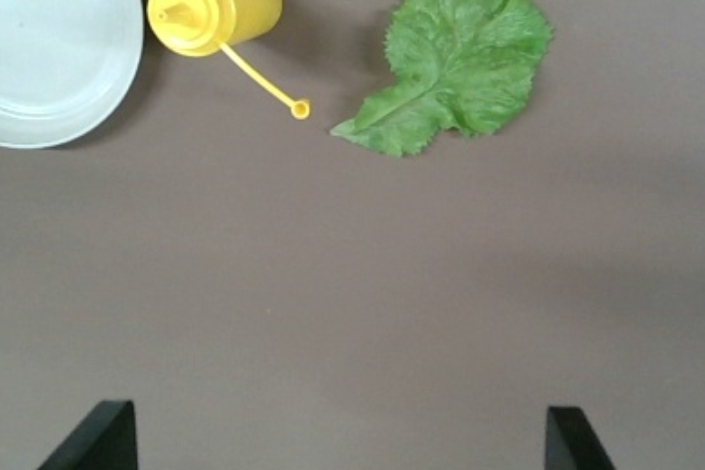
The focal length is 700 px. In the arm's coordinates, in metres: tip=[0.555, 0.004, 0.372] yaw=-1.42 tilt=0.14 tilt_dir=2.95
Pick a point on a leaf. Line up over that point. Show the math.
Leaf: pixel (467, 38)
Spot straight below the gripper: (396, 125)
Offset right in the picture ≈ 0.051 m
Offset up in the picture ≈ 0.063 m
Picture right, in the arm's axes = (cos(yaw), sin(yaw)) = (cos(-1.42), sin(-1.42)) = (0.150, -0.989)
Picture up, in the arm's axes = (-sin(yaw), cos(yaw)) = (0.989, 0.150)
Move = offset right × picture right + offset up × picture up = 0.051 × (0.150, -0.989) + 0.063 × (0.989, 0.150) = (0.070, -0.041) m
Goal = tip + move = (0.555, 0.004) + (0.070, -0.041) = (0.625, -0.037) m
Length of the move = √(0.070² + (-0.041)²) = 0.081 m
Already lined up (within 0.02 m)? 0.081 ≥ 0.02, so no
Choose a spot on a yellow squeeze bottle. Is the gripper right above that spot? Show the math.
Yellow squeeze bottle: pixel (201, 9)
Spot straight below the gripper: (396, 125)
Offset right in the picture ≈ -0.095 m
Offset up in the picture ≈ 0.089 m
Picture right, in the arm's axes = (cos(yaw), sin(yaw)) = (cos(-1.42), sin(-1.42)) = (0.150, -0.989)
Picture up, in the arm's axes = (-sin(yaw), cos(yaw)) = (0.989, 0.150)
Move = offset right × picture right + offset up × picture up = -0.095 × (0.150, -0.989) + 0.089 × (0.989, 0.150) = (0.074, 0.107) m
Goal = tip + move = (0.555, 0.004) + (0.074, 0.107) = (0.629, 0.111) m
Length of the move = √(0.074² + 0.107²) = 0.130 m
Lined up (within 0.02 m)? 0.130 ≥ 0.02, so no
